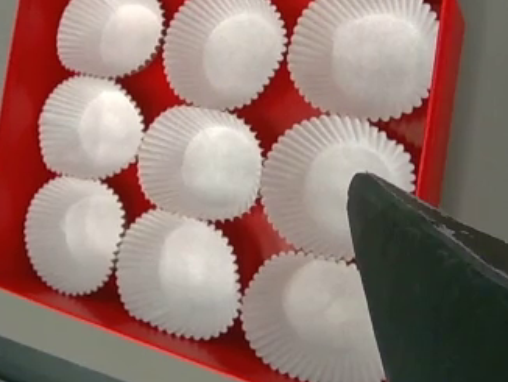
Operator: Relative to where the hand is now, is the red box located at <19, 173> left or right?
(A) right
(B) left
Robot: B
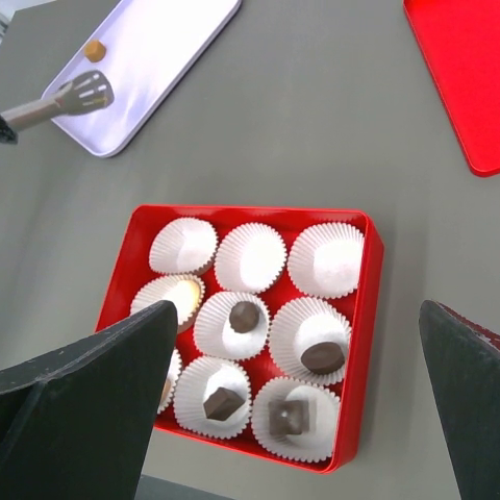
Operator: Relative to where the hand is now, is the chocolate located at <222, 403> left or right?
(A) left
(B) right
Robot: A
